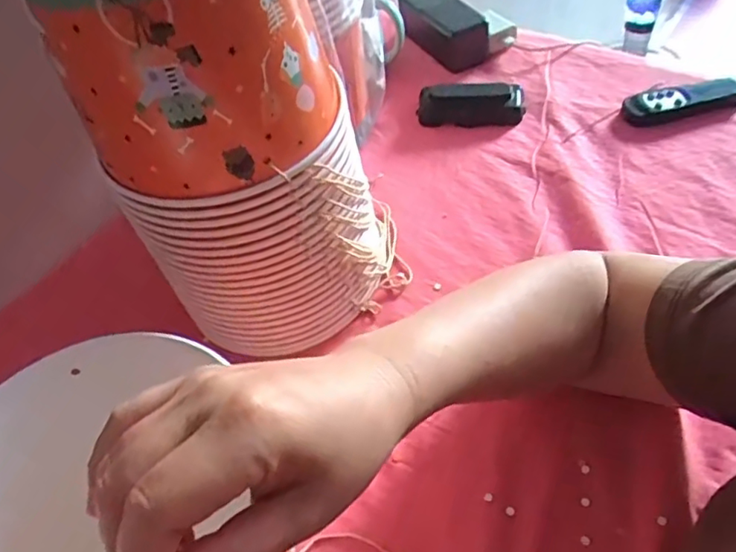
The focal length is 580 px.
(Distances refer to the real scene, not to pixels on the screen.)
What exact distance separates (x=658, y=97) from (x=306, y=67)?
0.416 metres

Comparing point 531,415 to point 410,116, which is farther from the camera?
point 410,116

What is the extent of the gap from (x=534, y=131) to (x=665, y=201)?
14.6 centimetres

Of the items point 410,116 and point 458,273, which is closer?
point 458,273

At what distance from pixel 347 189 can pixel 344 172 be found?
14 millimetres

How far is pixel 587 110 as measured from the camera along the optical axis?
0.594 m

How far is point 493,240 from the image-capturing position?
1.632ft

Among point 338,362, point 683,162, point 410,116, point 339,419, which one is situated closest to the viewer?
point 339,419

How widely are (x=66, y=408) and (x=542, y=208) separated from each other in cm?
39.3

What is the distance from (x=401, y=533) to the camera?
356 mm

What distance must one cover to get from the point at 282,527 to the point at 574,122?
511mm

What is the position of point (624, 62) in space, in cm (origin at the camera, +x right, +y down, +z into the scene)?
(28.2, -23.5, 63.2)

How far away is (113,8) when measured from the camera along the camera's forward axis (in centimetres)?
25.8

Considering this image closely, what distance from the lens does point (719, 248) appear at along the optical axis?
1.511 ft

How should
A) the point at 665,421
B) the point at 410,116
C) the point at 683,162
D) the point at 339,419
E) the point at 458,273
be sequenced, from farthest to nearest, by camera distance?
the point at 410,116 > the point at 683,162 > the point at 458,273 > the point at 665,421 > the point at 339,419

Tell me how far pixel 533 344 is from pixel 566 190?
0.252 metres

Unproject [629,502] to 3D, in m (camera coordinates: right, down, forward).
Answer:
(0.159, 0.138, 0.350)

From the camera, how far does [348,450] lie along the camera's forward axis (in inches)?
8.28

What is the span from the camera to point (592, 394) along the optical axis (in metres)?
0.378

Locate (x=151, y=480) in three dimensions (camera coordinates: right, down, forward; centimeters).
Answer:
(-6.5, 6.2, 17.9)

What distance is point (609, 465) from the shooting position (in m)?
0.362

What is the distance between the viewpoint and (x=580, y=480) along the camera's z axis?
36.2 centimetres

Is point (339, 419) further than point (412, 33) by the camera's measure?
No
